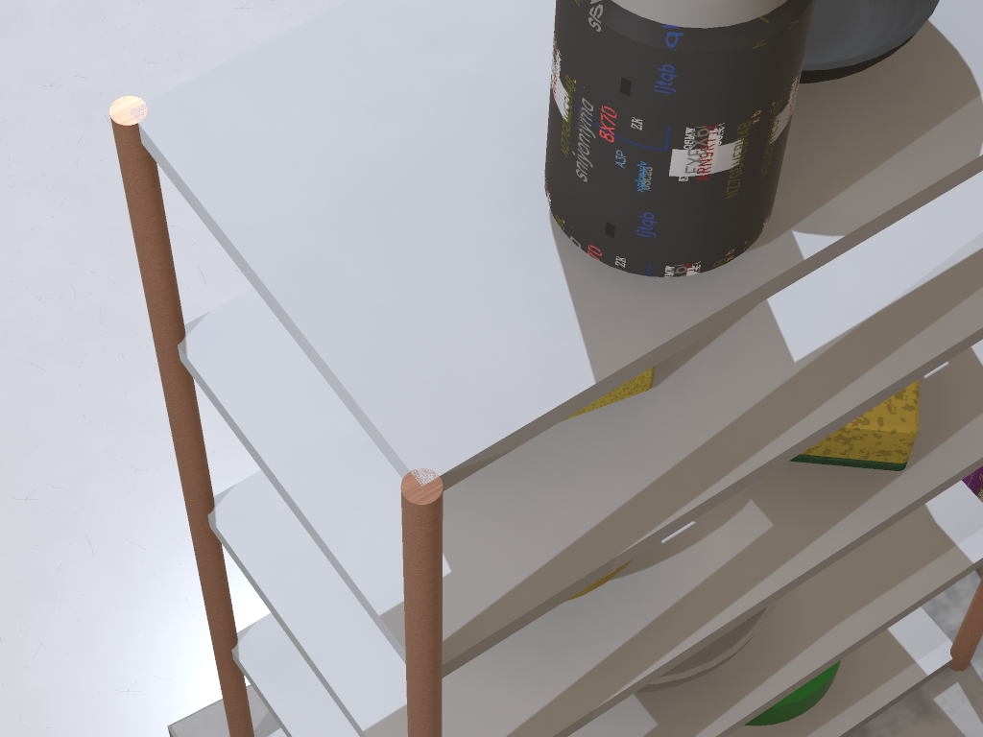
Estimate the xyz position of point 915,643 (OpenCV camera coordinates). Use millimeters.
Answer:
(241, 156, 1276)

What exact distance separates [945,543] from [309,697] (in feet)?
1.097

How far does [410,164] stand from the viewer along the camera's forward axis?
2.490ft

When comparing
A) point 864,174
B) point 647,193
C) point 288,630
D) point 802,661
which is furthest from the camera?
point 802,661

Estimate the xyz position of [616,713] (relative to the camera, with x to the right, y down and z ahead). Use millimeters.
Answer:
(61, 169, 1100)

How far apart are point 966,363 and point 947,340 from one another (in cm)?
16.5

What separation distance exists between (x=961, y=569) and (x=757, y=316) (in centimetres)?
31.1

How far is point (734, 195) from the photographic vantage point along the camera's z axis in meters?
0.700

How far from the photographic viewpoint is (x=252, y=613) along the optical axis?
2.068 m

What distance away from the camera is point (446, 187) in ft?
2.473

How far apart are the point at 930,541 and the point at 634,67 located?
56.9 centimetres

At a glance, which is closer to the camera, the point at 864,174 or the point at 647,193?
the point at 647,193

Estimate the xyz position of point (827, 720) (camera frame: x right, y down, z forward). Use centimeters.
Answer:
(18.7, 19.6, 124.9)

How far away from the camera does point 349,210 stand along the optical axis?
2.454 ft

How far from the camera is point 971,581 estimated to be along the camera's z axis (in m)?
1.311

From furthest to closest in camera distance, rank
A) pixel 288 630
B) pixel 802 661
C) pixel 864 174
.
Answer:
1. pixel 802 661
2. pixel 288 630
3. pixel 864 174

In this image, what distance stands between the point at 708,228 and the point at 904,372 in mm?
202

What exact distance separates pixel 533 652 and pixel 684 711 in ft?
0.535

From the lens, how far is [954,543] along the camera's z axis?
1.155m

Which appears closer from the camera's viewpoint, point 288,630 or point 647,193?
point 647,193

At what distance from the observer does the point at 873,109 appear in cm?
77.6

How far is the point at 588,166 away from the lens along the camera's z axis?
0.697 metres
